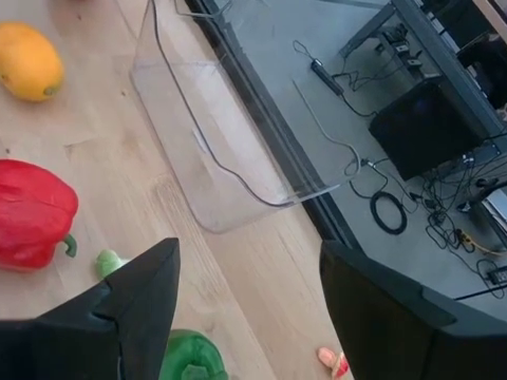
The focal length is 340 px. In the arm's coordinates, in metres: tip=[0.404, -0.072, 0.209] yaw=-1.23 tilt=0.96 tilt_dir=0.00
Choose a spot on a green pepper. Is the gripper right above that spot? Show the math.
Green pepper: pixel (187, 358)
Where the gripper would land: (119, 333)
Gap right in the picture ≈ 0.037 m
Gap up in the picture ≈ -0.022 m
Picture right, in the arm's axes = (cos(yaw), sin(yaw)) = (cos(-1.23), sin(-1.23)) = (0.334, -0.942)
Picture up, in the arm's axes = (-sin(yaw), cos(yaw)) = (0.942, 0.334)
Move = gap right · picture right + gap up · picture up = 0.037 · (0.334, -0.942) + (-0.022) · (0.942, 0.334) = (-0.008, -0.042) m
Goal = tip + move = (0.404, -0.072) + (-0.008, -0.042) = (0.396, -0.114) m
Distance to move = √((-0.008)² + (-0.042)²) = 0.043 m
Lined up (within 0.02 m)? 0.043 ≥ 0.02, so no
